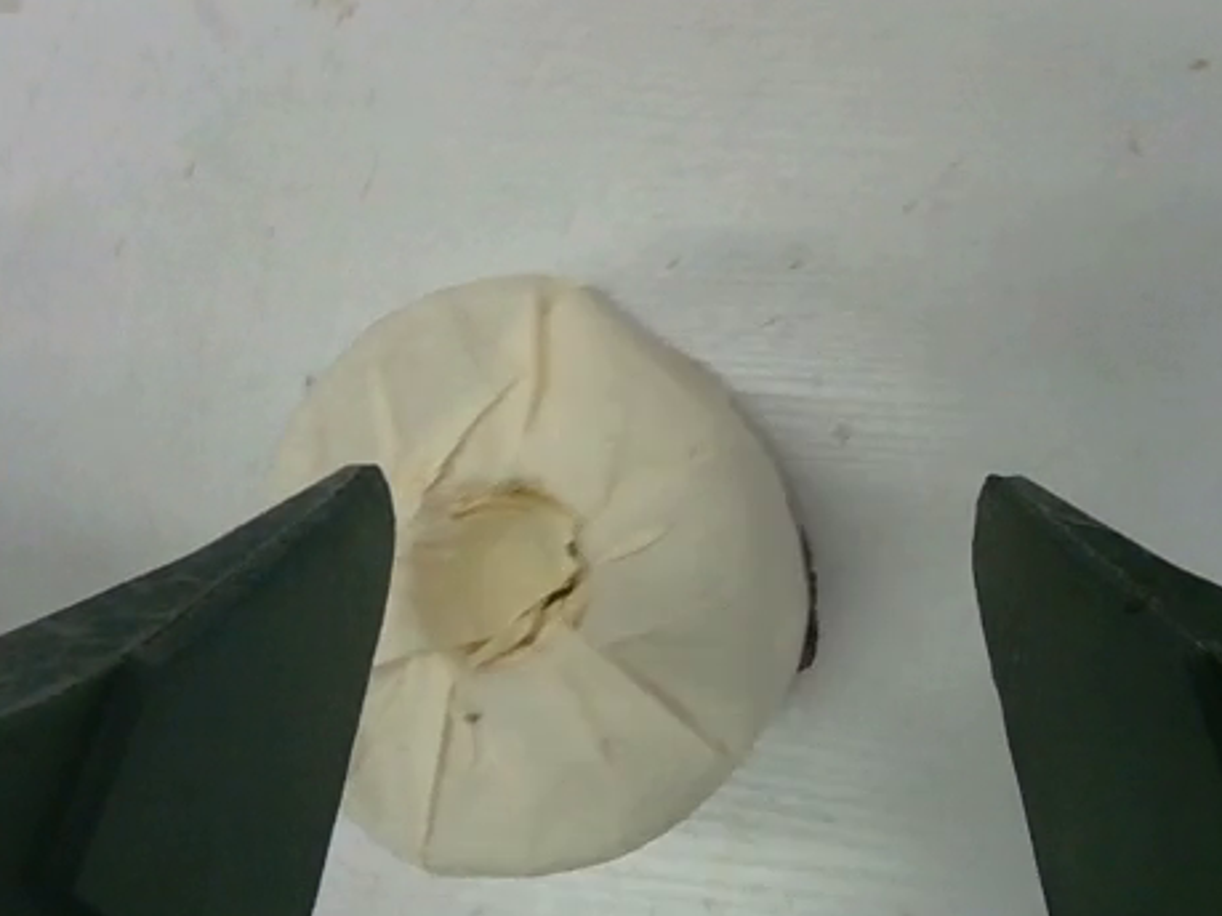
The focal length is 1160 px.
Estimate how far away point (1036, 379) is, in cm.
32.3
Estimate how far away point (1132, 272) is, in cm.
32.3
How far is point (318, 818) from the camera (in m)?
0.121
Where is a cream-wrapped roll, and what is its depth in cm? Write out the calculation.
Position in the image: (597, 619)
Opposite edges: (489, 280), (611, 858)
Size in the image = sqrt((611 - 489)**2 + (858 - 280)**2) = 591 px
Actual size ~ 11.4 cm
Depth = focal length * actual size / size in the image = 1160 * 11.4 / 591 = 22.4 cm
